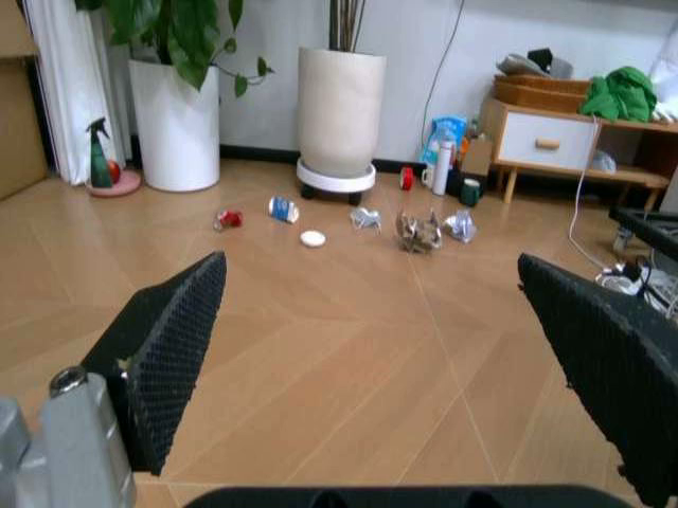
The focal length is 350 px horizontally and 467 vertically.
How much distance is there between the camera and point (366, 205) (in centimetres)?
167.7

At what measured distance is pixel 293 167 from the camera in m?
2.041

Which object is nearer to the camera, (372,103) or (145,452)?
(145,452)

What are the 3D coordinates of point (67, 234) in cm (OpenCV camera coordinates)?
(-95.7, -5.4, 120.7)

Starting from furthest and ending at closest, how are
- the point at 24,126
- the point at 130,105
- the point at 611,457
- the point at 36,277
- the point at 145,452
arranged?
the point at 130,105 → the point at 24,126 → the point at 36,277 → the point at 611,457 → the point at 145,452

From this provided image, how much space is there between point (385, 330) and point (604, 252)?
124.0cm

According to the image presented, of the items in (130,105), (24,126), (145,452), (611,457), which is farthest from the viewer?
(130,105)

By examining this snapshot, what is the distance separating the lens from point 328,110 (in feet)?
4.860

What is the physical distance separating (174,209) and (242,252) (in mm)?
443

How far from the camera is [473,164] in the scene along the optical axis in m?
1.842

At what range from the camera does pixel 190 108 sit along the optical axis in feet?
4.879

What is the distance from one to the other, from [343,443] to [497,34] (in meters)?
1.954

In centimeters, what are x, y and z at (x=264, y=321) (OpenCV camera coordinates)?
(-19.8, 14.0, 95.5)

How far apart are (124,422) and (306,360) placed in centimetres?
81.4

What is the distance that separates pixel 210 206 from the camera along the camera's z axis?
59.24 inches

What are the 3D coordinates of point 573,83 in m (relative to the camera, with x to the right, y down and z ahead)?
(1.214, -0.653, 1.708)

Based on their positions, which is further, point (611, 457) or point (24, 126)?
point (24, 126)

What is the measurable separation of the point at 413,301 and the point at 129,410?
108.1cm

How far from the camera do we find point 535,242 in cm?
154.4

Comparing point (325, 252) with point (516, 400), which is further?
point (325, 252)

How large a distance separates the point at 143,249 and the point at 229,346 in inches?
21.42

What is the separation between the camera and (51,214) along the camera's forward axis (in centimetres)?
130.5

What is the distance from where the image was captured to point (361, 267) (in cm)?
123.2
